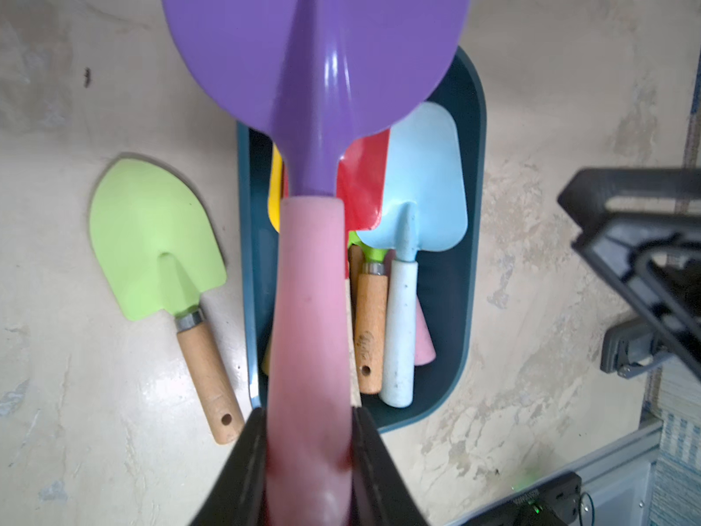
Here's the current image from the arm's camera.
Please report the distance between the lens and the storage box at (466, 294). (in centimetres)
roughly 23.2 cm
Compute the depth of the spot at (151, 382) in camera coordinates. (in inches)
roughly 7.8 in
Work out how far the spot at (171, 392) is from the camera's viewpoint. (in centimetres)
roughly 20.6 cm
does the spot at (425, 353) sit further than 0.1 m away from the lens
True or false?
true
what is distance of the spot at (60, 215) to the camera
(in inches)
roughly 6.2 in
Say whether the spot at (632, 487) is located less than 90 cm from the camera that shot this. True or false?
true
